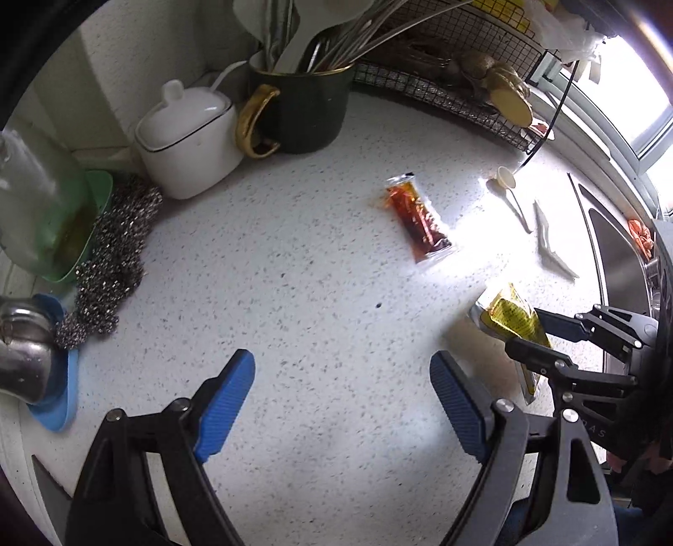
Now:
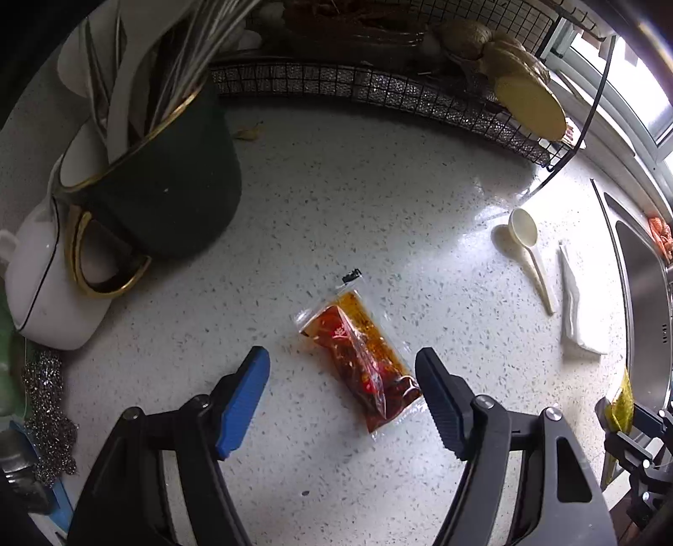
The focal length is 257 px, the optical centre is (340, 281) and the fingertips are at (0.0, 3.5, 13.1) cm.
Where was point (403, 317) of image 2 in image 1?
[436, 203]
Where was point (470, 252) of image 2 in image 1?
[472, 183]
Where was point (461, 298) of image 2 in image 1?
[469, 203]
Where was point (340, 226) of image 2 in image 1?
[399, 155]
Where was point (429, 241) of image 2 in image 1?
[448, 172]
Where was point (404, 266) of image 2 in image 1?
[435, 180]
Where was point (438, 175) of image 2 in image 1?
[453, 144]
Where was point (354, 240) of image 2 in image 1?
[407, 163]
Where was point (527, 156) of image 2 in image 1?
[511, 142]
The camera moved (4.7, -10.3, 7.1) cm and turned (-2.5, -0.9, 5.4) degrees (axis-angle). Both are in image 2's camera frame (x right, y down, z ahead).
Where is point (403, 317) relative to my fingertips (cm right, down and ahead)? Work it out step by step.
In image 1: (436, 203)
Lens distortion: too large to triangulate
Depth by eye ≈ 13.1 cm
Right of the camera = (x − centre x) × depth / focal length = (403 − 340) × 13.1 / 257 = 3.2 cm
Down from the camera = (y − centre y) × depth / focal length = (317 − 281) × 13.1 / 257 = 1.8 cm
From the fingertips = (right, down, depth) − fingertips = (3.2, 1.8, 13.1) − (0.0, 3.5, 13.1) = (3.2, -1.7, 0.0) cm
Is that point where the fingertips would close? maybe
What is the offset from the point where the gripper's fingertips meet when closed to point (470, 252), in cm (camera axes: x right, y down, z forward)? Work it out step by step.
In image 1: (472, 183)
Lens distortion: too large to triangulate
Depth by eye ≈ 14.5 cm
Right of the camera ≈ 8.1 cm
Down from the camera ≈ -1.8 cm
From the fingertips = (right, down, depth) − fingertips = (8.1, -1.8, 14.5) − (0.0, 3.5, 13.1) = (8.1, -5.3, 1.4) cm
Is that point where the fingertips would close? no
